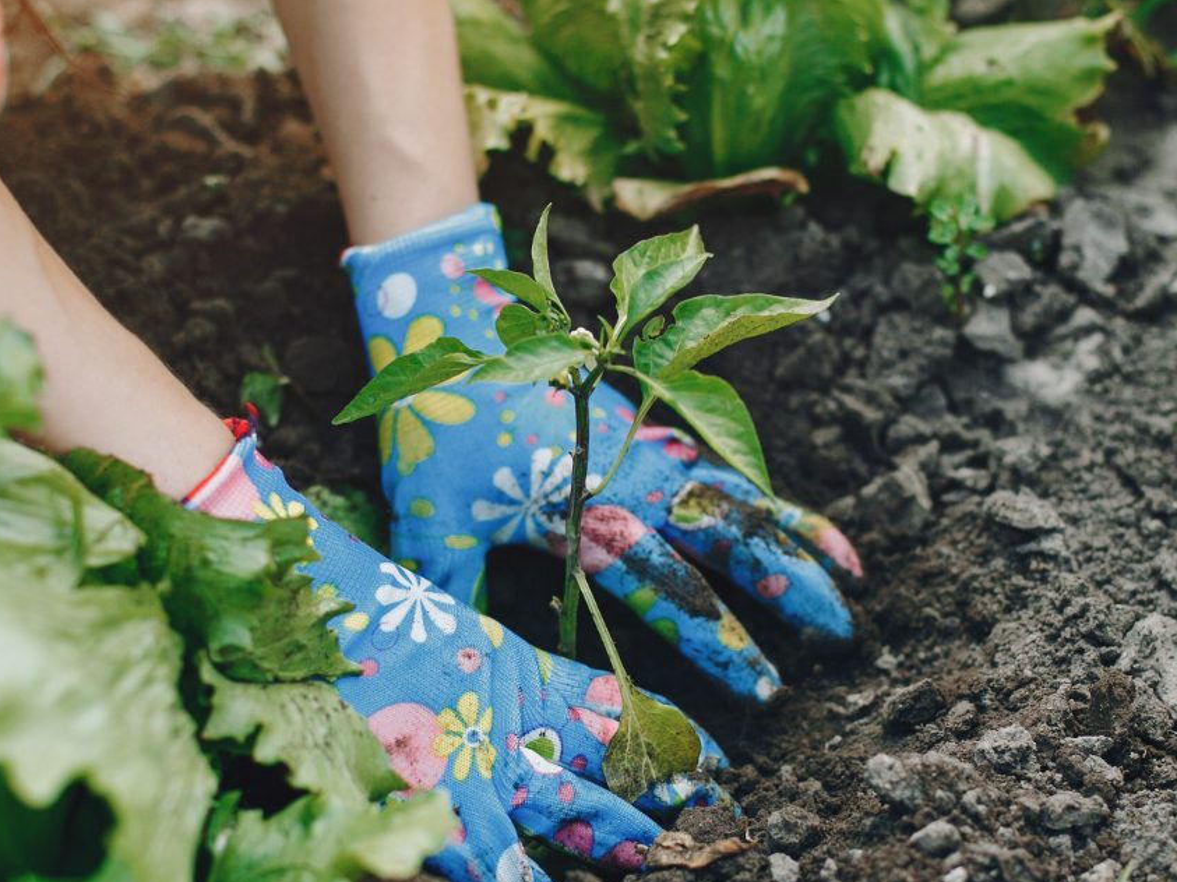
> width of the plant stalk at x=574, y=515?
I'd put it at 0.004 m.
> Who is nearer to the camera, the plant stalk at x=574, y=515 or the curly lettuce leaf at x=750, y=45?
It's the plant stalk.
